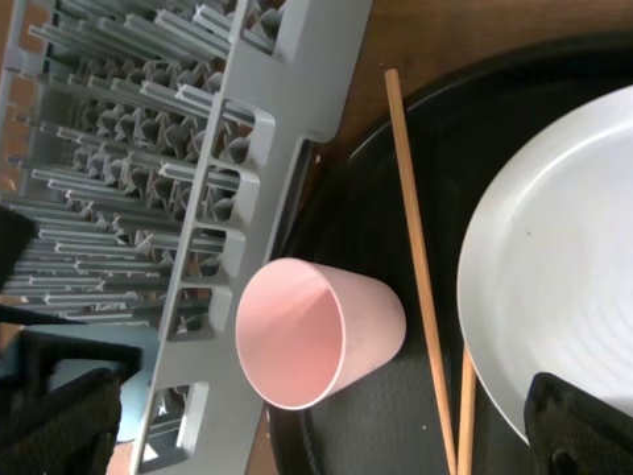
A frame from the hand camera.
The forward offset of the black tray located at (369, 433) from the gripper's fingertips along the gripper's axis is 13.0 centimetres.
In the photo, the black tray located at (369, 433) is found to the right of the gripper.
